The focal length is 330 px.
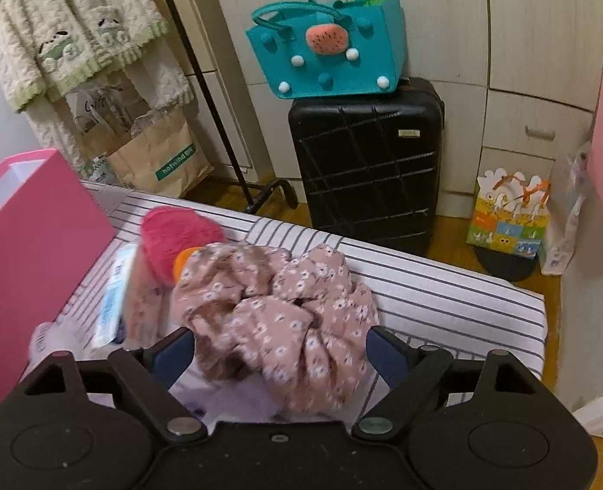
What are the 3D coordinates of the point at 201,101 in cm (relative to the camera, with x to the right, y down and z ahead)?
(-37.2, -55.2, 110.6)

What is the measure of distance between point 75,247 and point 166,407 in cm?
24.3

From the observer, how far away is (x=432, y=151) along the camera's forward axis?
0.639 metres

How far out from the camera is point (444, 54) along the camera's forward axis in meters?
0.634

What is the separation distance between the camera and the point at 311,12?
1.945 feet

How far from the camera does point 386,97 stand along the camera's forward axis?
2.031 feet

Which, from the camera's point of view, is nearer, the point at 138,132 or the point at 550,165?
the point at 550,165

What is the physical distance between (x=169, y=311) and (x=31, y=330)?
140mm

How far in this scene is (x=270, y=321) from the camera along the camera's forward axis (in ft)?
0.469

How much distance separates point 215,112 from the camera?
2.448 ft

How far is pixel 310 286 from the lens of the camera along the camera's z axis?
15.8 centimetres

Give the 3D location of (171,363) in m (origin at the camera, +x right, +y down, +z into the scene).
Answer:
(-0.048, 0.044, 0.108)

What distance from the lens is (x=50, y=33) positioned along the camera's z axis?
20.76 inches

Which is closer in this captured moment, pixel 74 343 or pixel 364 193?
pixel 74 343

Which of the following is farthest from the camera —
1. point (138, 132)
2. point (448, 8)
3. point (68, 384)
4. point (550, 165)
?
point (138, 132)

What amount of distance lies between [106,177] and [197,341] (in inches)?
46.14

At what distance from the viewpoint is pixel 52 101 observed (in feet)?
2.173

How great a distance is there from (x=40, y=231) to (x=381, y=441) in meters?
0.274

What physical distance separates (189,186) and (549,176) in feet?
3.898

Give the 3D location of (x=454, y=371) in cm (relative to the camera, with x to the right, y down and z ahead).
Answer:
(4.8, 3.8, 8.7)

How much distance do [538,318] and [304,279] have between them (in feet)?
0.480

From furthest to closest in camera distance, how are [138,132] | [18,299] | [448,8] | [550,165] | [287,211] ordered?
[287,211]
[138,132]
[550,165]
[448,8]
[18,299]

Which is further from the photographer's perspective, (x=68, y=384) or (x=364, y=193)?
(x=364, y=193)
